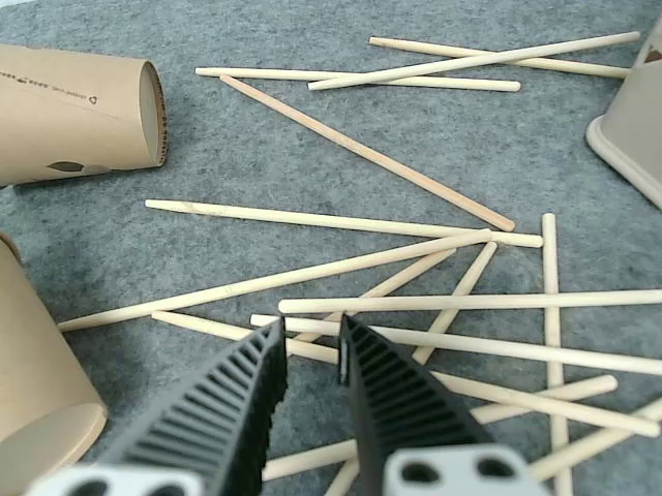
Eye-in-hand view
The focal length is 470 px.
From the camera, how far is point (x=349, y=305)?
19.0 cm
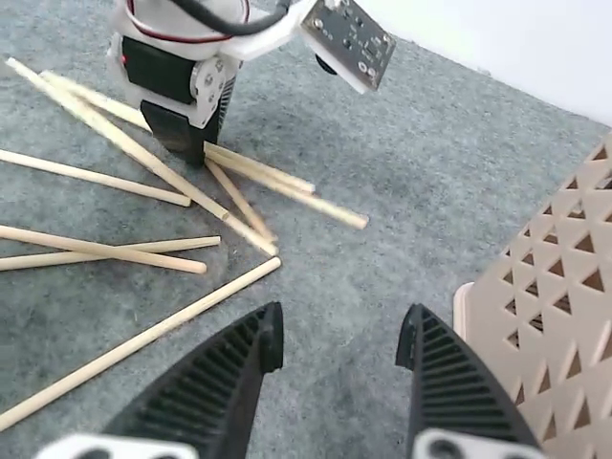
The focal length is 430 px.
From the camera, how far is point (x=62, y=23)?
36.1 cm
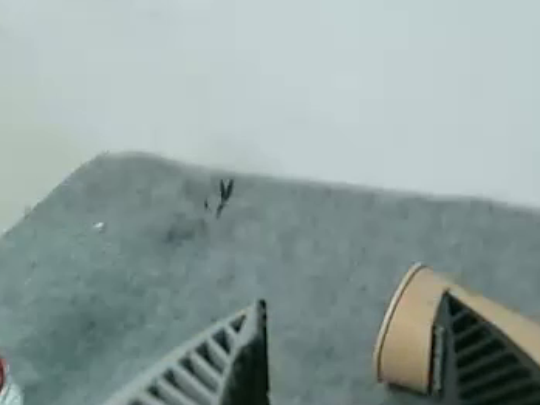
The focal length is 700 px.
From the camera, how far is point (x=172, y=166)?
62.2 cm
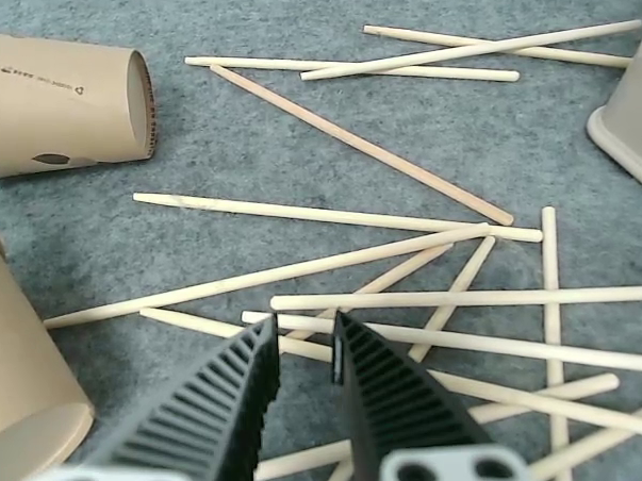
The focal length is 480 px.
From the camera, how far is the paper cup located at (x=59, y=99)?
20.3 cm
